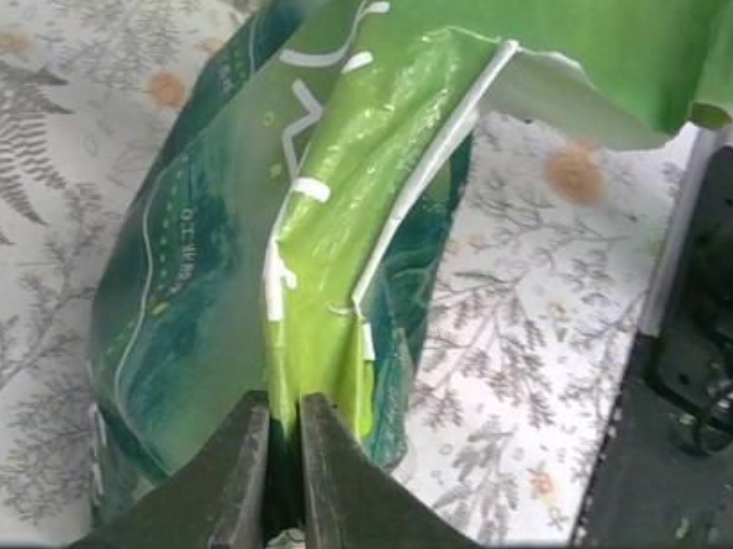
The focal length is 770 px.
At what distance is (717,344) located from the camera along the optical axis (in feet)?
1.40

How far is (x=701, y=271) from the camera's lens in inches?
17.67

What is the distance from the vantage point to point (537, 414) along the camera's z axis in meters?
0.38

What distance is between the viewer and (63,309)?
1.052 feet

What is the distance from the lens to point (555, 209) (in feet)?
1.48

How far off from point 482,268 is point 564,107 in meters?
0.24

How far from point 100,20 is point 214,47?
0.205 ft

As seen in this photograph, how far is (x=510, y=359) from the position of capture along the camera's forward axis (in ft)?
1.27

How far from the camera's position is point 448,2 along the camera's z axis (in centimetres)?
15.7

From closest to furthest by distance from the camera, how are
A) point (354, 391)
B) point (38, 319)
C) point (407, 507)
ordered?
point (407, 507), point (354, 391), point (38, 319)

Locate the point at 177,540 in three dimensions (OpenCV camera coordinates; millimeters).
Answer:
(-19, 27, 75)

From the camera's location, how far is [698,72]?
0.541 ft

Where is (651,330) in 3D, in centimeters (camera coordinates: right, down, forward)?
(15.3, 3.1, 42.9)

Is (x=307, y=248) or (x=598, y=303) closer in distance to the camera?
(x=307, y=248)

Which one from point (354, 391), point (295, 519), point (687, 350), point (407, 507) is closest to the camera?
point (407, 507)

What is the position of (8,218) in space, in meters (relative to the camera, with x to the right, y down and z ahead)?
(-0.161, -0.025, 0.332)

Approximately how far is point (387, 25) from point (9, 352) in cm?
22.7

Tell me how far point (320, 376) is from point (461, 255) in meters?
0.27

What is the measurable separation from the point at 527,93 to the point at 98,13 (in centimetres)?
31.6

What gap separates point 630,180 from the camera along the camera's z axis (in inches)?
19.09

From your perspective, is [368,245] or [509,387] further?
[509,387]

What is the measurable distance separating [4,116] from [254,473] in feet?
1.04

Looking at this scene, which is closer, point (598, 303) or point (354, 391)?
point (354, 391)
